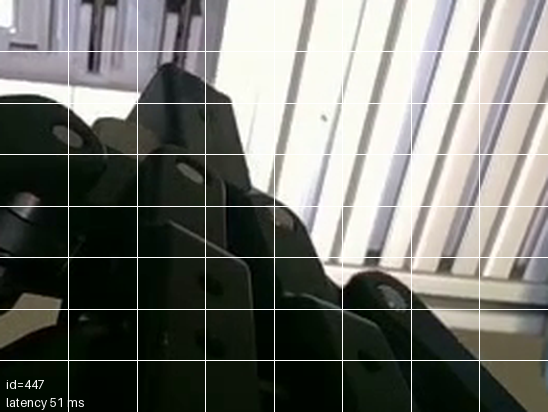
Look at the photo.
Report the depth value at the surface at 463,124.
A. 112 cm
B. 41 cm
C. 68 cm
B
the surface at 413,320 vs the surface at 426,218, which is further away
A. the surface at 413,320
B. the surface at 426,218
B
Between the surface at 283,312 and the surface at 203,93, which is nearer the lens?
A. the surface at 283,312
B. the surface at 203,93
A
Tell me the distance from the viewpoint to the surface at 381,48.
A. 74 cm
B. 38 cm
B
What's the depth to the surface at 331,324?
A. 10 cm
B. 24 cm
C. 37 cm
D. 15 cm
A
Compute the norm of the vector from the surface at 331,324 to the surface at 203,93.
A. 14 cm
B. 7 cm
B
